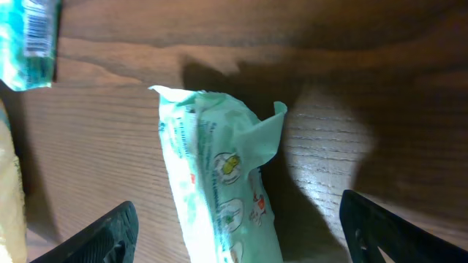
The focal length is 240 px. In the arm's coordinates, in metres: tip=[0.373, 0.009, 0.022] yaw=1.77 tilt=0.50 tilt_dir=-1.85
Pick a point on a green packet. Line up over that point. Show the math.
Green packet: at (218, 142)
Going straight down, the gripper lands at: (231, 217)
Gap right in the picture ≈ -0.004 m
Gap up in the picture ≈ 0.031 m
Picture right, in the arm's axes = (cos(yaw), sin(yaw)) = (cos(1.77), sin(1.77)) = (-0.198, 0.980)
Picture up, in the arm's axes = (-sin(yaw), cos(yaw)) = (-0.980, -0.198)
Move = gap right * picture right + gap up * picture up = -0.004 * (-0.198, 0.980) + 0.031 * (-0.980, -0.198) = (-0.030, -0.010) m
Goal = tip + move = (0.373, 0.009) + (-0.030, -0.010) = (0.343, -0.001) m
Length of the move = sqrt((-0.030)^2 + (-0.010)^2) = 0.032 m
Lined up before the move (within 0.02 m)? 0.032 >= 0.02, so no
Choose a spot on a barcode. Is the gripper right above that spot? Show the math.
Barcode: at (38, 37)
Going straight down, the gripper lands at: (231, 217)
Gap right in the picture ≈ -0.158 m
Gap up in the picture ≈ 0.082 m
Picture right, in the arm's axes = (cos(yaw), sin(yaw)) = (cos(1.77), sin(1.77)) = (-0.198, 0.980)
Picture up, in the arm's axes = (-sin(yaw), cos(yaw)) = (-0.980, -0.198)
Move = gap right * picture right + gap up * picture up = -0.158 * (-0.198, 0.980) + 0.082 * (-0.980, -0.198) = (-0.049, -0.171) m
Goal = tip + move = (0.373, 0.009) + (-0.049, -0.171) = (0.324, -0.162) m
Length of the move = sqrt((-0.049)^2 + (-0.171)^2) = 0.178 m
Lined up (within 0.02 m)? 0.178 >= 0.02, so no
